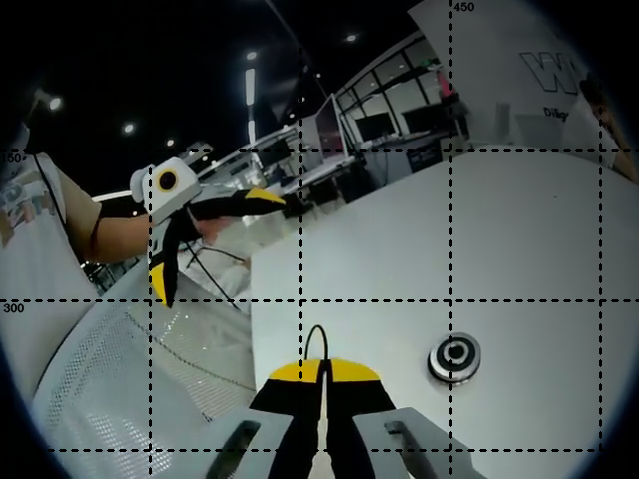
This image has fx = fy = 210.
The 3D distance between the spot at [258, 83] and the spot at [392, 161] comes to 2.306 m.
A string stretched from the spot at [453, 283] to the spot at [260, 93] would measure 4.012 m.
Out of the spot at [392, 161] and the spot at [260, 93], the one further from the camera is the spot at [260, 93].
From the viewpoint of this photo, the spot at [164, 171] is 0.184 m away.
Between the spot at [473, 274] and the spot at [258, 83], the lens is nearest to the spot at [473, 274].
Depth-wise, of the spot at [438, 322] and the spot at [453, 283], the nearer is the spot at [438, 322].
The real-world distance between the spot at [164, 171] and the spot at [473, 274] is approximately 0.382 m.
